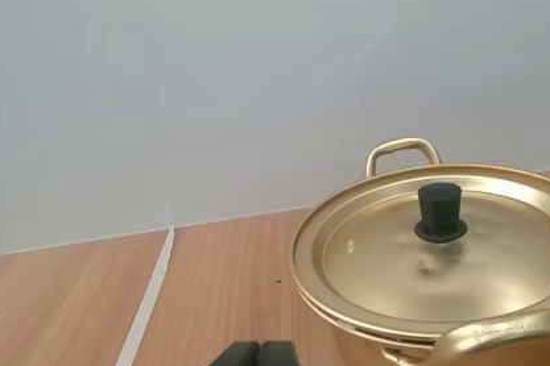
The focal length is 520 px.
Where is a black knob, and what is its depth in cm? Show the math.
Position in the image: (439, 212)
Edge pixels: (440, 182), (440, 242)
Size in pixels = 242 − 182 = 60 px
Actual size ≈ 3.3 cm
Depth = focal length × actual size / size in pixels = 520 × 3.3 / 60 = 28.6 cm
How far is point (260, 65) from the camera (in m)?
0.431
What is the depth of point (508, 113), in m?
0.462
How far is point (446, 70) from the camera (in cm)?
43.9
